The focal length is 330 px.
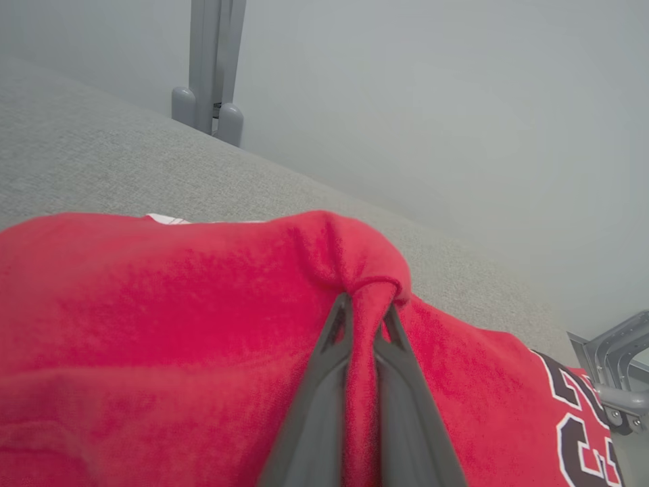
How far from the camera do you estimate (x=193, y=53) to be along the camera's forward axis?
1.797ft

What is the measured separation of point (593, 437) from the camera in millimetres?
171

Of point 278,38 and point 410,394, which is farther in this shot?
point 278,38

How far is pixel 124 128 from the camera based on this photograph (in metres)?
0.281

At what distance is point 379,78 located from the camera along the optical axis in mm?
510

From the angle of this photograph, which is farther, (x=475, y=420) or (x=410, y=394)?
(x=475, y=420)

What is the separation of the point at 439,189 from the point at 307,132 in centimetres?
25.3

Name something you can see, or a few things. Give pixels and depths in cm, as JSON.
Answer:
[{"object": "numbered garment", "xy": [574, 419], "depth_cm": 17.2}]

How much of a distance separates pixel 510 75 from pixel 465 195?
0.657 ft

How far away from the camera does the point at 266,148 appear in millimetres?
636

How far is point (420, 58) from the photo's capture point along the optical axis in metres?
0.480

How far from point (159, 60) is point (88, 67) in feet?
0.437

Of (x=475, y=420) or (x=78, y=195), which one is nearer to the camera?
(x=475, y=420)

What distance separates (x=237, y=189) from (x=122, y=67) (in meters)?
0.472

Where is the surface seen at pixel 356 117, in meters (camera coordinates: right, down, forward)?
(0.053, -0.204, 0.557)

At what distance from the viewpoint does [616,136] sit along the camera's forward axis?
1.527 ft

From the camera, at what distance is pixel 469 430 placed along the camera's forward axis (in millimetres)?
152

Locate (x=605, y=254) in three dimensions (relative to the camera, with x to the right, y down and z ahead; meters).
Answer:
(0.541, 0.019, 0.589)
